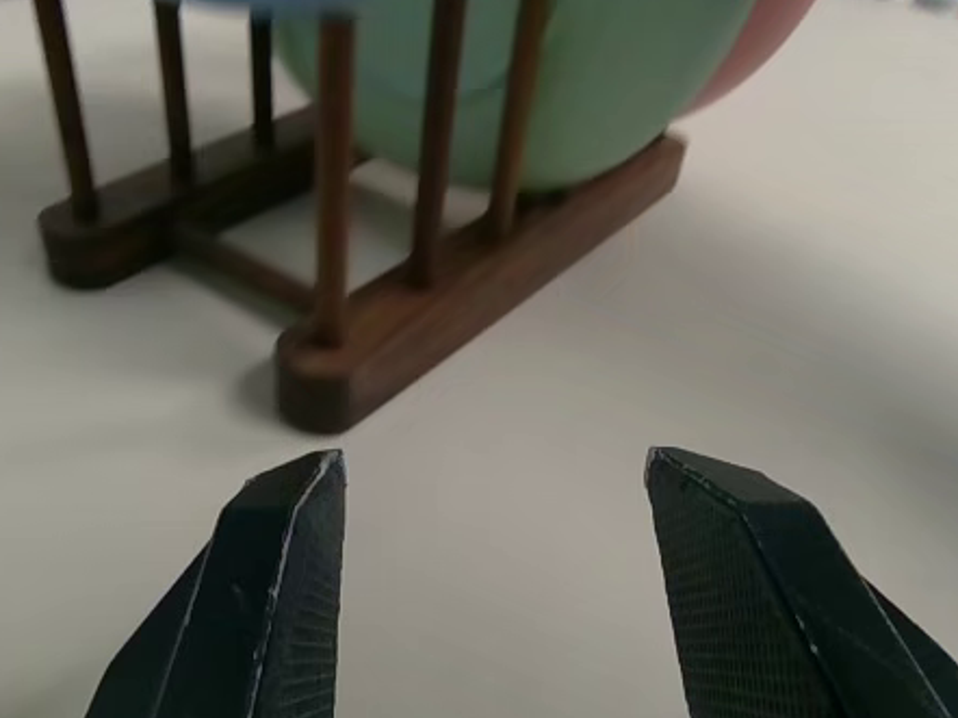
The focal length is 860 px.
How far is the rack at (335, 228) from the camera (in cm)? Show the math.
Real size ≈ 9.4 cm
Endpoints: (318, 430), (353, 22)
Apparent size = √((353 − 318)² + (430 − 22)²) = 409 px
Depth = focal length × real size ÷ apparent size = 860 × 9.4 ÷ 409 = 19.8 cm
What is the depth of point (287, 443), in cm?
21.1
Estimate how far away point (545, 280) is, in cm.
27.7
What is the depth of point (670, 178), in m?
0.336
